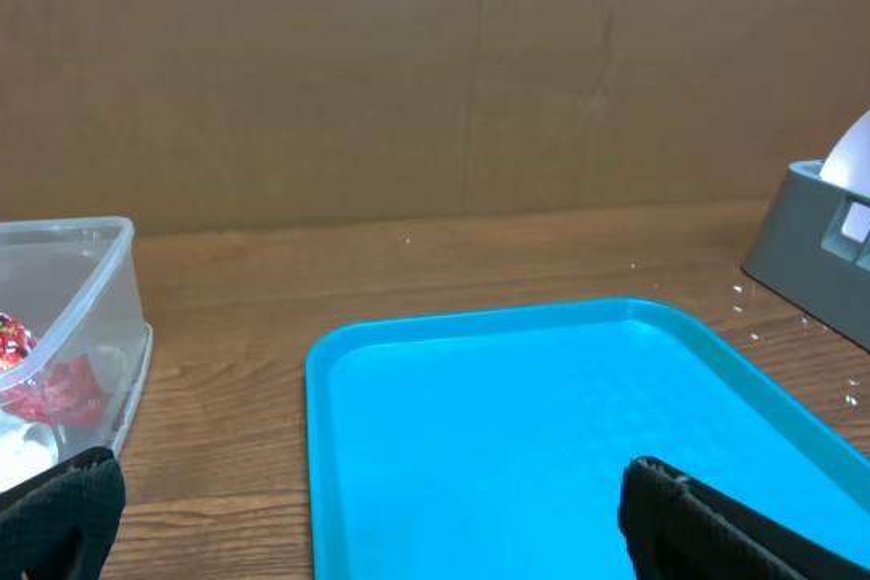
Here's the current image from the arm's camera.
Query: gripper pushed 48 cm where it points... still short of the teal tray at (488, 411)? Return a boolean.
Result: false
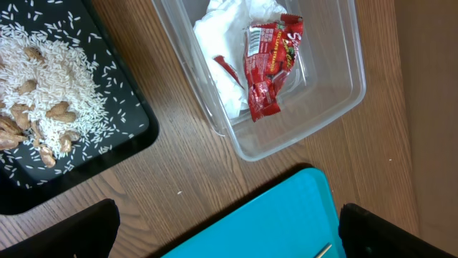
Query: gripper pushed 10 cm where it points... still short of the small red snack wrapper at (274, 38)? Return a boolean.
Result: true
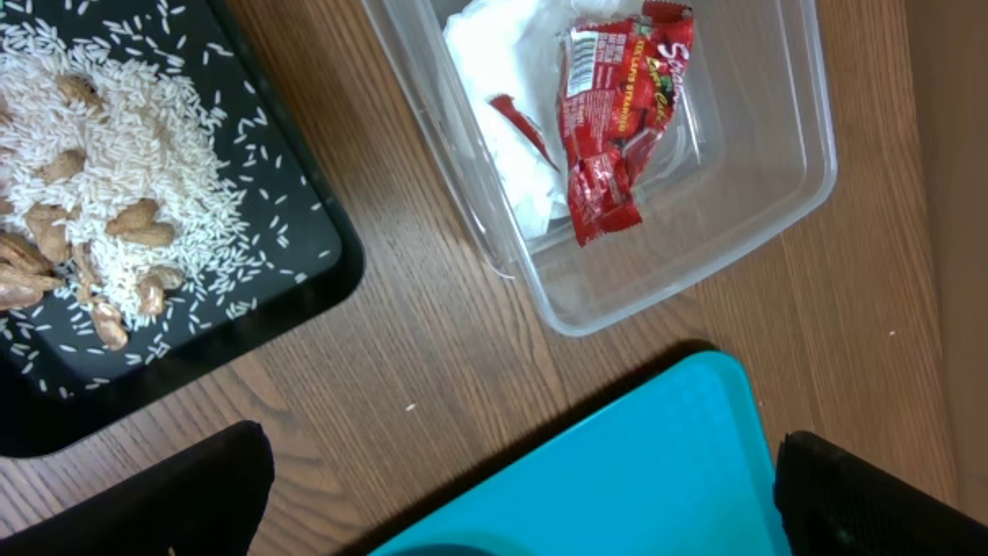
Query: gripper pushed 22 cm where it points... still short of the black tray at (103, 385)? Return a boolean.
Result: false
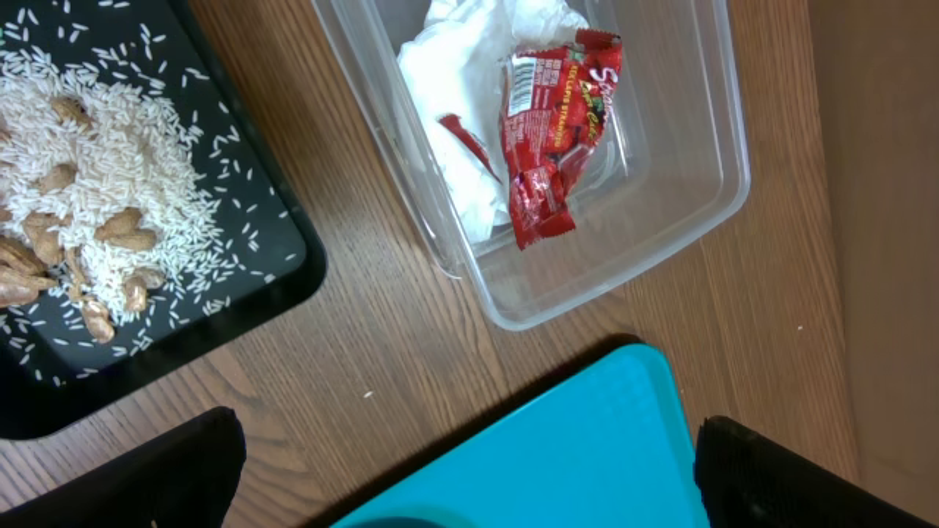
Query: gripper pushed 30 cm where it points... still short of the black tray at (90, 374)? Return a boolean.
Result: false
